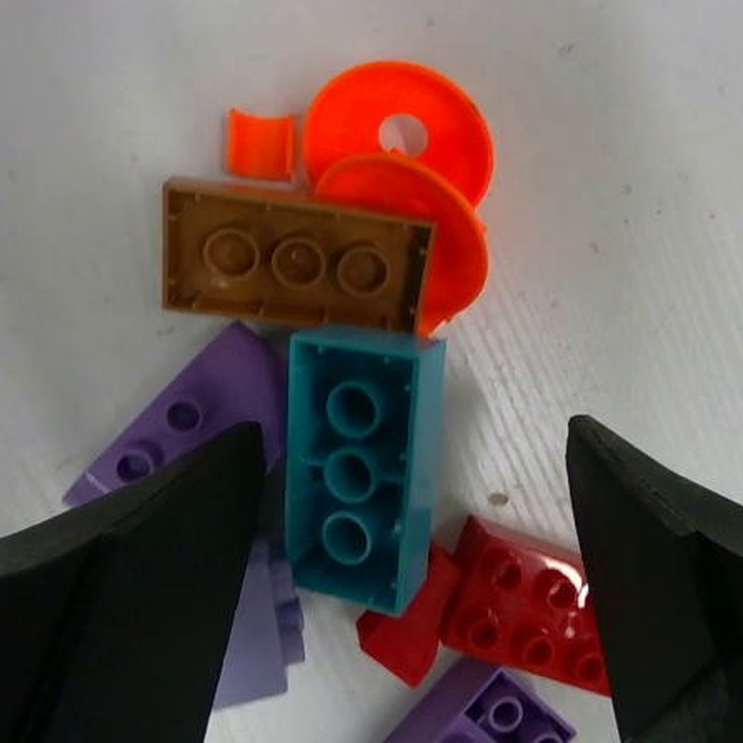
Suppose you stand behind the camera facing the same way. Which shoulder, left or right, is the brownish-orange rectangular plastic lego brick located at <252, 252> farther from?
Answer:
right
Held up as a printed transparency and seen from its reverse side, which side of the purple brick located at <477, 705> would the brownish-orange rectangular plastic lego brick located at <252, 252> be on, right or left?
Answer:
right
